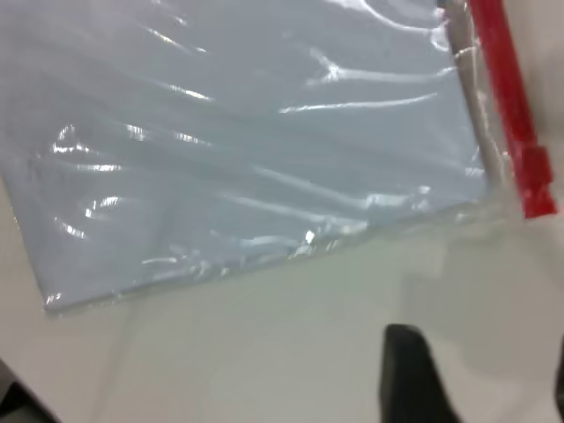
**Estimate the distance between the camera and point (401, 107).**
200 millimetres

**Can you tell me whether point (347, 156) or point (220, 285) is closer to the camera?**
Point (347, 156)

**Where along the depth axis is point (466, 71), counting from the camera?**
190 millimetres

**Work out how far point (311, 136) is from the camera's viewpoint.**
215 millimetres

